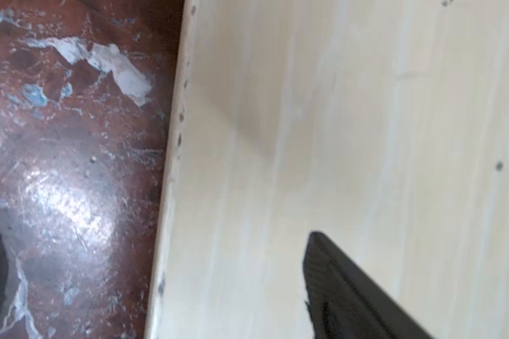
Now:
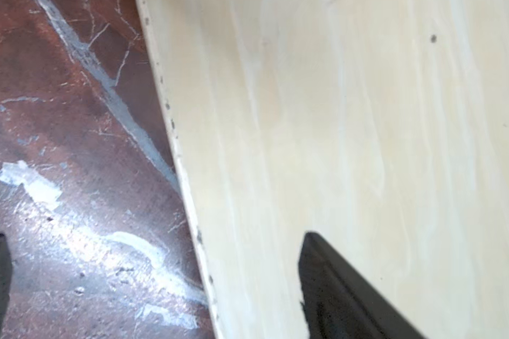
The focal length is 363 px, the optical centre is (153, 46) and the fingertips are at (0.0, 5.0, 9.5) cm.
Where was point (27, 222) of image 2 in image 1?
[111, 116]
